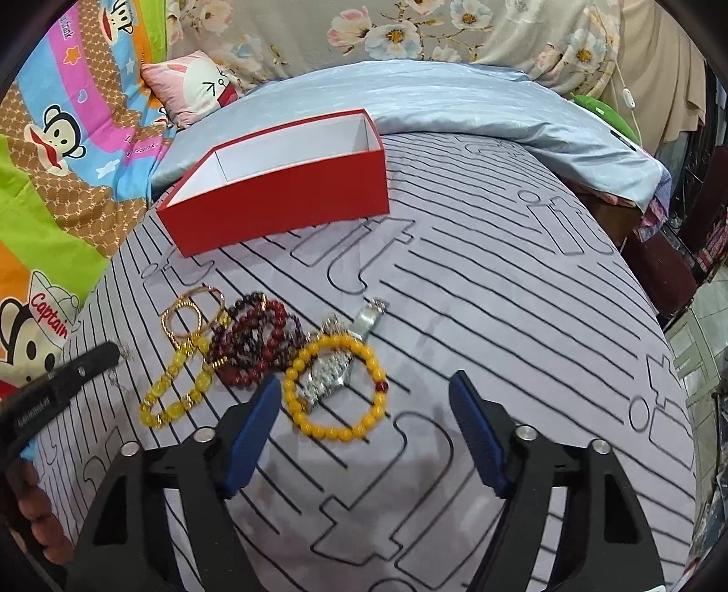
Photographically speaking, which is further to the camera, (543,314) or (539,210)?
(539,210)

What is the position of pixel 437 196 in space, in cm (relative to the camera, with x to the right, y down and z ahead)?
(7.3, -11.2, 26.8)

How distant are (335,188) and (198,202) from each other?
0.13 metres

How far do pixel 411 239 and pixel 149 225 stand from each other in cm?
40.4

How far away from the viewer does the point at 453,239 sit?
0.23 meters

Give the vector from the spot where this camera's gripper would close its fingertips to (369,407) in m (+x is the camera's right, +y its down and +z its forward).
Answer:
(0.001, 0.021, 0.024)

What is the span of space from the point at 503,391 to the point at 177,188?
362 millimetres

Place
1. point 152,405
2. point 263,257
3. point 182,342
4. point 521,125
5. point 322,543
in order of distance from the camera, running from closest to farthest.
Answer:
point 322,543, point 152,405, point 182,342, point 263,257, point 521,125

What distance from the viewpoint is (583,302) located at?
171 mm

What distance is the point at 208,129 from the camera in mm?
546

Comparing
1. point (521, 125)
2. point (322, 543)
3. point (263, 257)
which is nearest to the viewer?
point (322, 543)

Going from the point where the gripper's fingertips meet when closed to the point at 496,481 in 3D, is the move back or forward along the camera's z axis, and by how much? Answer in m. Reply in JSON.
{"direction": "back", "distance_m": 0.068}

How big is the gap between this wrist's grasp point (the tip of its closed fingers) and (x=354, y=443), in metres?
0.04

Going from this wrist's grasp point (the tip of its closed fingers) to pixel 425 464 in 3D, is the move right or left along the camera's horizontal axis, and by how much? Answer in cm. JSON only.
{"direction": "right", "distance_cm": 3.0}

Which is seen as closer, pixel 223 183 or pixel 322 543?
pixel 322 543

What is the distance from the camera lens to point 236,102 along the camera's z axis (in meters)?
0.77

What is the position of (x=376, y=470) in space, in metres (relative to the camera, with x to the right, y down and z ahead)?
(0.006, 0.086, 0.130)

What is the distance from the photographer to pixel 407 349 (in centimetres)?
17.3

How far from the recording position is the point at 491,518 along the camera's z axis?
0.10 m

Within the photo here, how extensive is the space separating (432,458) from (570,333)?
127 millimetres

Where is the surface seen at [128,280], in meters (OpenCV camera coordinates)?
(-0.298, -0.032, 0.259)

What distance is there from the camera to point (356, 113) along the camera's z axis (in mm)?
321

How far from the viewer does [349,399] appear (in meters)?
0.16

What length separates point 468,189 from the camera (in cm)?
27.3

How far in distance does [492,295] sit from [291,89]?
0.98 meters

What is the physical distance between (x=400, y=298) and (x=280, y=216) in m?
0.14

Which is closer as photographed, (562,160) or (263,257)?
(263,257)
